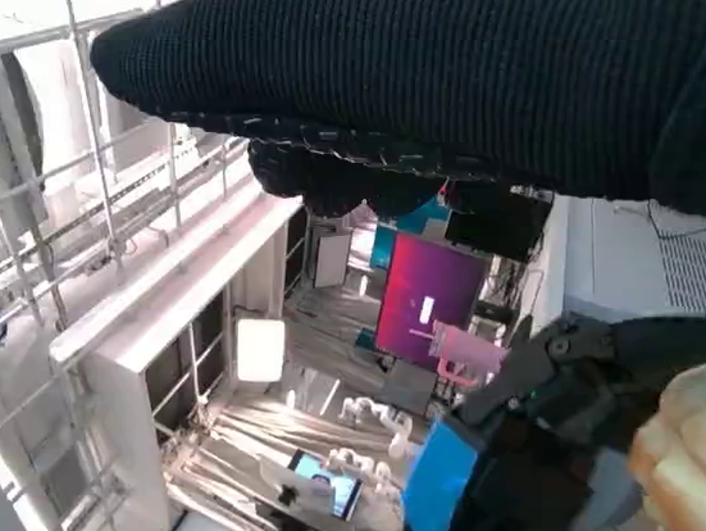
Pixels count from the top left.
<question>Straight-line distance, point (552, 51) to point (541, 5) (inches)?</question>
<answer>0.3 inches</answer>
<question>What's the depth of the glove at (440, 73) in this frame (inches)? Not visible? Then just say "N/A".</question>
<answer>4.0 inches</answer>
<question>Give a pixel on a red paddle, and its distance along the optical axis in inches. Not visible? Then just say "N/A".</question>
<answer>N/A</answer>
